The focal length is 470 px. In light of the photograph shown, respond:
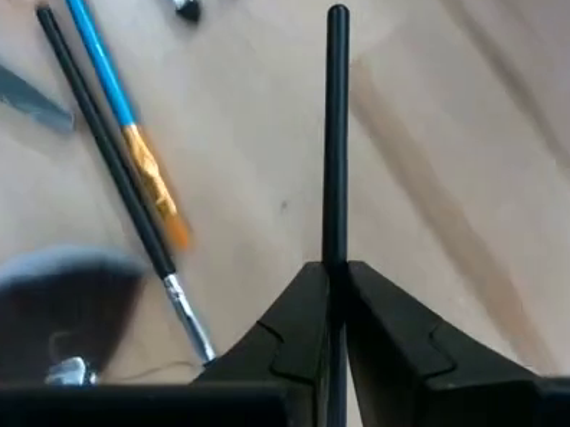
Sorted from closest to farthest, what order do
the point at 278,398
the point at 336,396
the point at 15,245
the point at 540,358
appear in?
the point at 278,398 → the point at 336,396 → the point at 540,358 → the point at 15,245

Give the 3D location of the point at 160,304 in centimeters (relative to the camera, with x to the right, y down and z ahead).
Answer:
(-4.3, 3.1, 16.3)

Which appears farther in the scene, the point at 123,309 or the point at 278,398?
the point at 123,309

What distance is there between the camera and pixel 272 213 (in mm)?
156

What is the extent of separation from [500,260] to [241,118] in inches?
3.74

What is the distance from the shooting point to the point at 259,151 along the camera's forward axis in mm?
156

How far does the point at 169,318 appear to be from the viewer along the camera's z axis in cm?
16.2

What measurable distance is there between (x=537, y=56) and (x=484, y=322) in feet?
0.279

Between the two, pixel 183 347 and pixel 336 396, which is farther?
pixel 183 347

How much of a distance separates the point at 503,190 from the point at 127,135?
0.400 ft

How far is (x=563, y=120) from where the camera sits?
5.59 inches

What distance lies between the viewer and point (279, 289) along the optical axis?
0.514 feet

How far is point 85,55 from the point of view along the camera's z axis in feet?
0.533

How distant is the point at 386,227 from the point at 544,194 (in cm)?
5.0

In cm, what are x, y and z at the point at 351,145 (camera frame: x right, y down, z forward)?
(2.2, -2.2, 15.2)

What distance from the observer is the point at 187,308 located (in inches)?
6.25

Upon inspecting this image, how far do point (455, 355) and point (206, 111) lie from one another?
0.392 ft

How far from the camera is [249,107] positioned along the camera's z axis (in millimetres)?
156

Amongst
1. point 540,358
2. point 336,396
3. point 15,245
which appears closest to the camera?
point 336,396

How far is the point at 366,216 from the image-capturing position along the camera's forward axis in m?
0.152

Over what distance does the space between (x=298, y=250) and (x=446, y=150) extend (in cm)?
5.7

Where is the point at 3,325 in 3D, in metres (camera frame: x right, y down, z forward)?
(-0.093, 0.037, 0.157)

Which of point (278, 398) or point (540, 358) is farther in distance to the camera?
point (540, 358)
